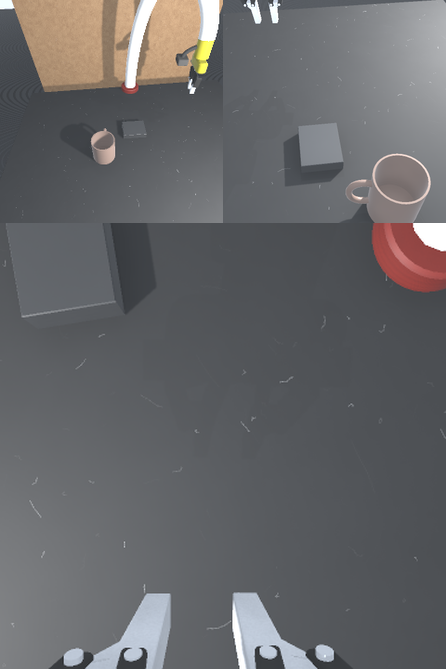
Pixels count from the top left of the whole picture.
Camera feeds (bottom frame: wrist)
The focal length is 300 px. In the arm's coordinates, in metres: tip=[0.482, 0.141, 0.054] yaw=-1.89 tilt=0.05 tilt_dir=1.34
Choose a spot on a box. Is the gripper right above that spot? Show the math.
Box: pixel (62, 255)
Where the gripper would land: (211, 529)
Gap right in the image ≈ -0.111 m
Gap up in the image ≈ 0.213 m
Image right, in the arm's axes = (cos(yaw), sin(yaw)) = (cos(-1.89), sin(-1.89)) = (-0.314, -0.949)
Image up, in the arm's axes = (-sin(yaw), cos(yaw)) = (0.949, -0.314)
Move = gap right * image right + gap up * image up = -0.111 * (-0.314, -0.949) + 0.213 * (0.949, -0.314) = (0.237, 0.038) m
Goal = tip + move = (0.482, 0.141) + (0.237, 0.038) = (0.719, 0.179) m
Length of the move = sqrt(0.237^2 + 0.038^2) = 0.240 m
Lined up (within 0.02 m)? 0.240 >= 0.02, so no
